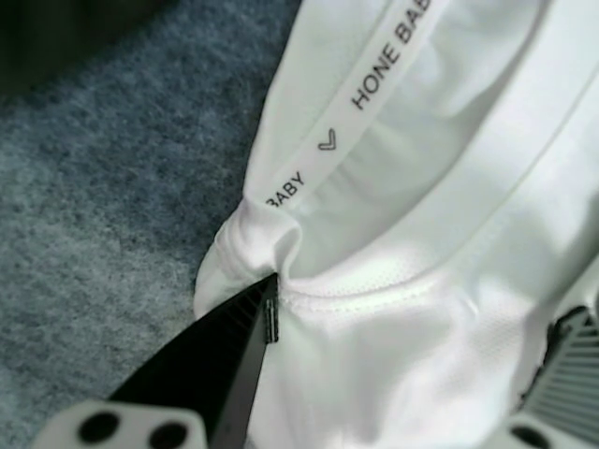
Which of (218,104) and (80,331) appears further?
(80,331)

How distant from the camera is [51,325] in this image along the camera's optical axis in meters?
0.12

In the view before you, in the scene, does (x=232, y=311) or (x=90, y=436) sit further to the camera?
(x=232, y=311)

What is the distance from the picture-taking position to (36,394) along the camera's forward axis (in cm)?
13.8

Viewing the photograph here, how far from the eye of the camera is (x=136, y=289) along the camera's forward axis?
114 millimetres

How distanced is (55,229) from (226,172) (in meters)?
0.05

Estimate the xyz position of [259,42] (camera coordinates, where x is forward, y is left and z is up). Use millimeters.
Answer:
(84, 6, 35)

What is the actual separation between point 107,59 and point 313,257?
2.50 inches

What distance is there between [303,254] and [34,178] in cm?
6.6

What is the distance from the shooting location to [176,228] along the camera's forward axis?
0.10 m

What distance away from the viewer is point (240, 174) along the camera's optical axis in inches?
3.87

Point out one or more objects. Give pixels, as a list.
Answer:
- collar hem [374,290]

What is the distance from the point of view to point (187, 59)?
85 mm

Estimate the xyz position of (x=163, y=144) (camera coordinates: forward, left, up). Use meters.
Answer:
(0.093, 0.028, 0.017)

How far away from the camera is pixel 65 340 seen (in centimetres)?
12.5

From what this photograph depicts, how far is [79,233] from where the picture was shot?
0.11 meters

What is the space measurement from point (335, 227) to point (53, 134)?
67 mm
